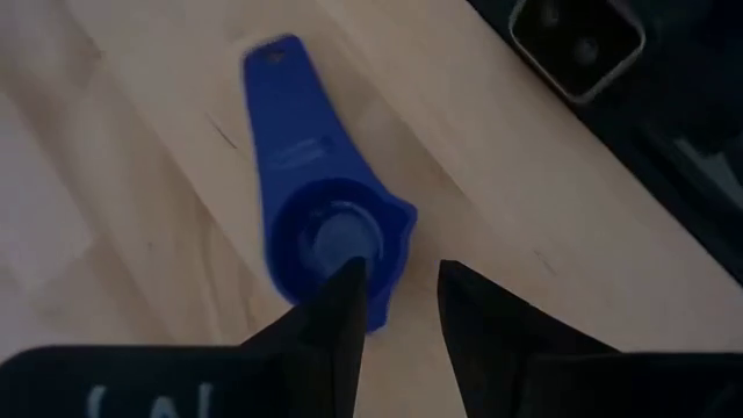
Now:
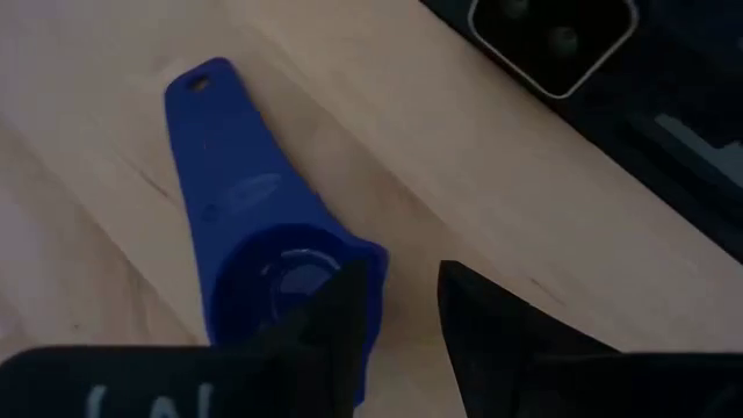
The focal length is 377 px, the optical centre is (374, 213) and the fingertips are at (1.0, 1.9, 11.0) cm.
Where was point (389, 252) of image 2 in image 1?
[418, 210]
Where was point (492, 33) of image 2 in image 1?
[528, 39]
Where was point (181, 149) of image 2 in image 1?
[257, 112]
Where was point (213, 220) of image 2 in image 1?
[279, 172]
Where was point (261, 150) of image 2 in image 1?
[322, 116]
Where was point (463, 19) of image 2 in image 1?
[505, 23]
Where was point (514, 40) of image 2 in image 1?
[545, 47]
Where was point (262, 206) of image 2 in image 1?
[320, 163]
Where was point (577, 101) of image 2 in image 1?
[594, 105]
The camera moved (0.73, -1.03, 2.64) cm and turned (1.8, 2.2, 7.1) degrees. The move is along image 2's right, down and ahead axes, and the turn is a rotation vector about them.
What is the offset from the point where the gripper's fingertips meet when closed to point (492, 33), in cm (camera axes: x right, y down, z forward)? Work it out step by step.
In image 1: (528, 39)
Lens distortion: small
Without the rotation = (528, 39) rotated by (-1.8, -2.2, -7.1) degrees = (488, 39)
Parallax in y = 39 - 33 = 6 px, too small to triangulate
Estimated depth: about 12.2 cm
Right of the camera = (x - centre x) * depth / focal length = (492 - 374) * 12.2 / 377 = 3.8 cm
Down from the camera = (y - centre y) * depth / focal length = (33 - 213) * 12.2 / 377 = -5.8 cm
From the fingertips = (right, down, depth) - fingertips = (3.8, -5.8, 12.2) - (1.0, 1.9, 11.0) = (2.8, -7.7, 1.2) cm
If I closed now, would that point be between the fingertips? no
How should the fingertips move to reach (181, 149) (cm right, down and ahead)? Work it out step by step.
In image 1: (257, 112)
Lens distortion: small
Without the rotation = (257, 112) rotated by (-1.8, -2.2, -7.1) degrees = (231, 139)
Parallax in x = 231 - 181 = 50 px
Pixels from centre = 231 - 374 = -143 px
Depth = (focal length * move right - pixels from centre * move ahead) / parallax = (377 * 0.73 - (-143) * 2.64) / 50 = (275.21 - (-377.52)) / 50 = 652.73 / 50 = 13.1 cm
Right of the camera = (x - centre x) * depth / focal length = (181 - 374) * 13.1 / 377 = -6.7 cm
Down from the camera = (y - centre y) * depth / focal length = (149 - 213) * 13.1 / 377 = -2.2 cm
From the fingertips = (right, down, depth) - fingertips = (-6.7, -2.2, 13.1) - (1.0, 1.9, 11.0) = (-7.7, -4.1, 2.1) cm
If I closed now, would that point be between the fingertips? no
